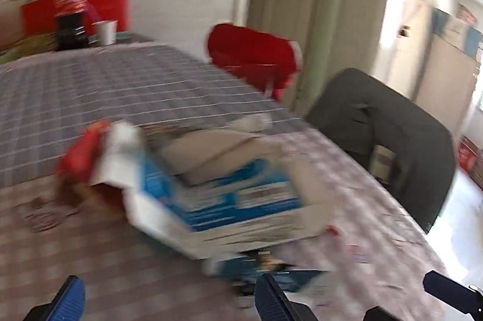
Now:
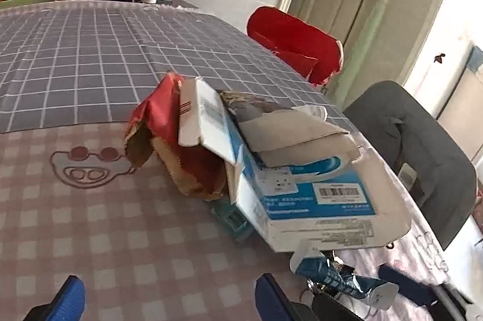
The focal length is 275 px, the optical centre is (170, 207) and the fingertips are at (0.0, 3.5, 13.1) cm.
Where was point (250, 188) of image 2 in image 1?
[161, 209]
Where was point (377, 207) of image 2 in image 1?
[306, 199]
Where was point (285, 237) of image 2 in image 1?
[207, 245]
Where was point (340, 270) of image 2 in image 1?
[269, 267]
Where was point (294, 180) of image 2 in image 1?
[221, 192]
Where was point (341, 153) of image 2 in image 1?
[259, 158]
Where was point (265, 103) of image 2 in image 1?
[177, 129]
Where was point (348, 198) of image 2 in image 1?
[274, 197]
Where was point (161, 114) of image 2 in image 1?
[79, 162]
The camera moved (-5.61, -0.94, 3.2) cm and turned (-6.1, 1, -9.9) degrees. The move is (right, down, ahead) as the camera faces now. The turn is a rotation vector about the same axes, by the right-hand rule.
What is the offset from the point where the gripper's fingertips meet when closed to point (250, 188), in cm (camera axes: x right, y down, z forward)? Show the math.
Match in image 1: (161, 209)
Lens distortion: small
With the camera's turn undone = (161, 209) rotated by (6.1, -1, 9.9) degrees = (158, 178)
Shift in x = 158 - 250 = -92 px
Pixels from centre = 158 - 170 = -12 px
Depth = (focal length * move right - pixels from centre * move ahead) / shift = (275 * (-5.61) - (-12) * 3.2) / (-92) = (-1542.75 - (-38.4)) / (-92) = -1504.35 / (-92) = 16.4 cm
Right of the camera ≈ 4.9 cm
Down from the camera ≈ -1.2 cm
Offset = (right, down, depth) - fingertips = (4.9, -1.2, 16.4) - (0.0, 3.5, 13.1) = (4.9, -4.7, 3.3) cm
Would closing now pinch that exact spot? no
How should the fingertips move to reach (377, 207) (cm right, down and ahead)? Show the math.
Match in image 1: (306, 199)
Lens distortion: too large to triangulate
Estimated depth ≈ 17.1 cm
Right of the camera ≈ 16.4 cm
Down from the camera ≈ 0.0 cm
Offset = (right, down, depth) - fingertips = (16.4, 0.0, 17.1) - (0.0, 3.5, 13.1) = (16.4, -3.5, 4.0) cm
Would closing now pinch that exact spot? no
